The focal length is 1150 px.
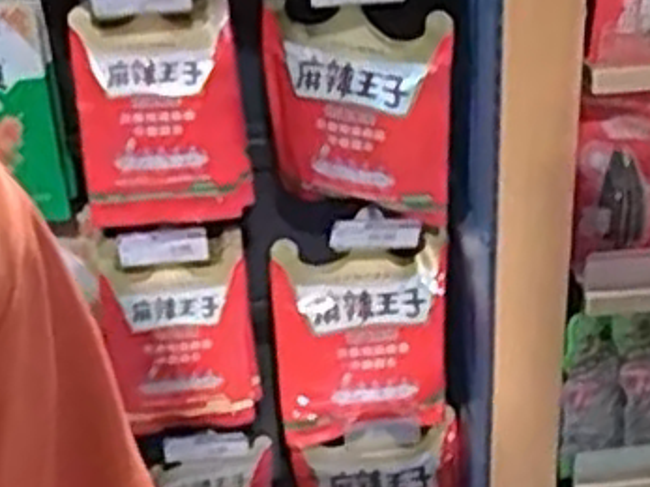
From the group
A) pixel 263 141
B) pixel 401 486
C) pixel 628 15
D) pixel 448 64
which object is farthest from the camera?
pixel 401 486

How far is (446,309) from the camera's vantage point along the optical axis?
149.3 cm

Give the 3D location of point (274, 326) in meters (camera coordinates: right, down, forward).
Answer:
(-0.066, 0.110, 1.511)

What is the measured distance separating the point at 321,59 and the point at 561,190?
0.33 meters

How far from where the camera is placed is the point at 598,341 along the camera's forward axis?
1.36 meters

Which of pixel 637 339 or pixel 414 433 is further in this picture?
pixel 414 433

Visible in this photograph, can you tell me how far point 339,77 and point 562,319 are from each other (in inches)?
15.31

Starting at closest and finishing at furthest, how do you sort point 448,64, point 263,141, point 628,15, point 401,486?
point 628,15, point 448,64, point 263,141, point 401,486

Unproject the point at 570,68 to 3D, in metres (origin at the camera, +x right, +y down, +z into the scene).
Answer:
(0.251, -0.179, 1.163)

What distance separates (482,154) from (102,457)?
1.04 meters

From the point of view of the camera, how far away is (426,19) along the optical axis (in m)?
1.26

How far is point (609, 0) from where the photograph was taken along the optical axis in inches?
45.60

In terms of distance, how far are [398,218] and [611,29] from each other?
363 millimetres

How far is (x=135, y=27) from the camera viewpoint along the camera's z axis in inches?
51.27

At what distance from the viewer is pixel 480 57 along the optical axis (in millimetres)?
1224

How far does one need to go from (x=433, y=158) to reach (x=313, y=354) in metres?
0.33

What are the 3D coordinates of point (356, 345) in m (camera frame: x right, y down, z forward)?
(0.042, 0.134, 1.507)

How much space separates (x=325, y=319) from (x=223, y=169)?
0.23m

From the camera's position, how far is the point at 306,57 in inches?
53.91

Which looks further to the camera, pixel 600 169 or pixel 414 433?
pixel 414 433

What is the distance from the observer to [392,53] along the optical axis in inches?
51.66

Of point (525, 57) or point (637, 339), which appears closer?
point (525, 57)

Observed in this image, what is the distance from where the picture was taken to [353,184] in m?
1.42
